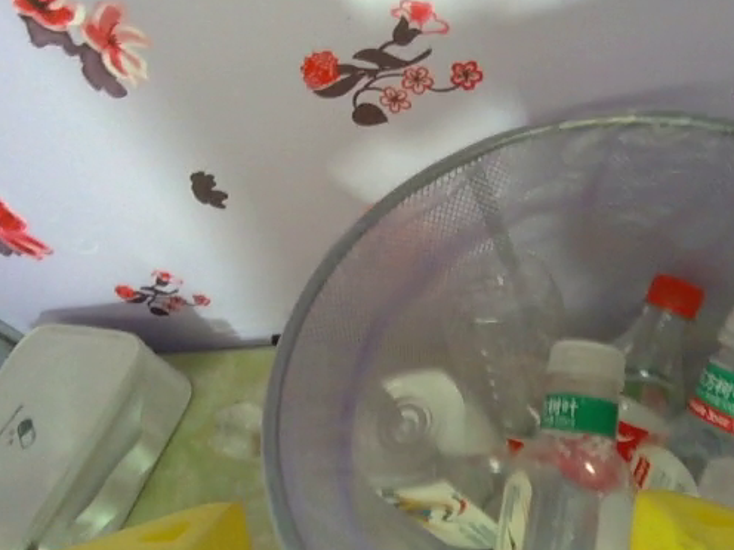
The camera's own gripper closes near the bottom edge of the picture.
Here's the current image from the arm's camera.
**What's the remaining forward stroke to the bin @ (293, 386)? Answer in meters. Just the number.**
0.154

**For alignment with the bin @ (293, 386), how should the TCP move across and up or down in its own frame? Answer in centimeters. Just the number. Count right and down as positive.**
[-6.3, 7.5]

